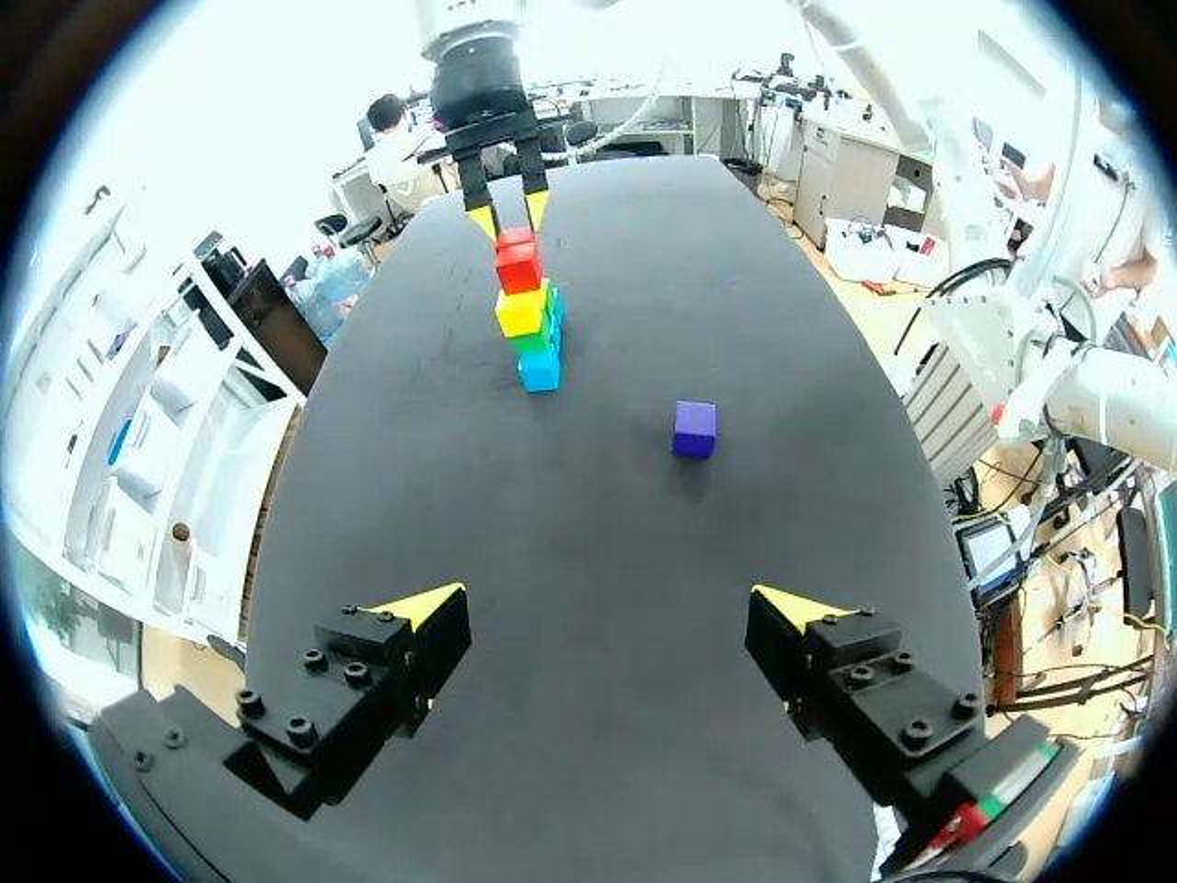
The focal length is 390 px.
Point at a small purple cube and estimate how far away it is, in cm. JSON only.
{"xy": [696, 418], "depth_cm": 28.0}
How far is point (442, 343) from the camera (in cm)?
40.6
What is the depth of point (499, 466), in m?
0.312
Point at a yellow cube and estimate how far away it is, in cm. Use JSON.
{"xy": [521, 311], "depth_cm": 28.4}
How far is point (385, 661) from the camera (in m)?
0.061
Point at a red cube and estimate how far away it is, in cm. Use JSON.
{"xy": [517, 262], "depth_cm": 26.3}
